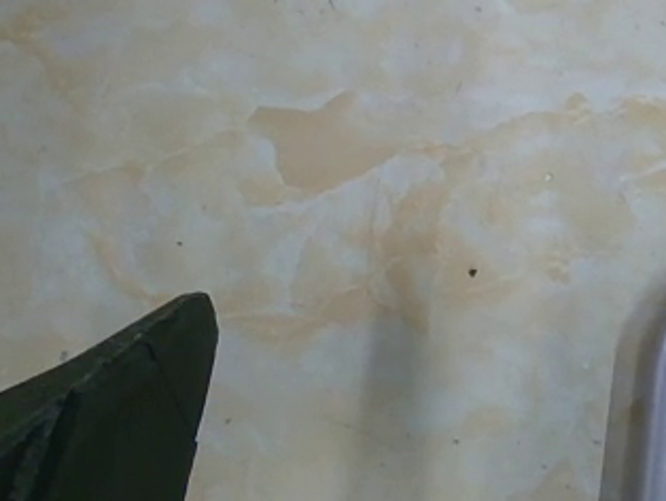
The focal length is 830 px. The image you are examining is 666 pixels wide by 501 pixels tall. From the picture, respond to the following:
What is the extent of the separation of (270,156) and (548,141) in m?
0.083

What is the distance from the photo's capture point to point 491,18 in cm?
25.1

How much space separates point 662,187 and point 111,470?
189 millimetres

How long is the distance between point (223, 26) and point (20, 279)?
0.092 m

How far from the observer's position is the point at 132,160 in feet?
0.800

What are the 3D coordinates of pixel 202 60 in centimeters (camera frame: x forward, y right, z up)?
(24.8, -3.8, 5.6)

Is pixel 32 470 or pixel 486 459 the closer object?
pixel 32 470

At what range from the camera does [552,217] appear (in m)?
0.240

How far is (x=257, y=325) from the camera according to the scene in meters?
0.236

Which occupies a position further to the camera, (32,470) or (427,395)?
(427,395)

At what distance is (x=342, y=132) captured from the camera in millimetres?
245

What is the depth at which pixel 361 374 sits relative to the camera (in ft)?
0.767

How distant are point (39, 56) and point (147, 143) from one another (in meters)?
0.041

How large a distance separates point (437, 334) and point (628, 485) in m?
0.069

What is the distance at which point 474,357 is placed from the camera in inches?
9.22

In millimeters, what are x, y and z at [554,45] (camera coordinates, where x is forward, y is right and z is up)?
(249, 69, 64)

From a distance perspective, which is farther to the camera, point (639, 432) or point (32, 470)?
point (639, 432)

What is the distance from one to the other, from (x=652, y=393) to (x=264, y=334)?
0.111m

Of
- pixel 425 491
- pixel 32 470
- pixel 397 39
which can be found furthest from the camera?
pixel 397 39

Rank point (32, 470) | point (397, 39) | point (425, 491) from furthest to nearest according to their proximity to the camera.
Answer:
point (397, 39) → point (425, 491) → point (32, 470)

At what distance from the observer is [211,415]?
0.232 meters

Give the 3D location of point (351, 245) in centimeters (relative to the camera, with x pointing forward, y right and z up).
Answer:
(23.9, 0.6, 0.2)

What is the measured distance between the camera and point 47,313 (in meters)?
0.237
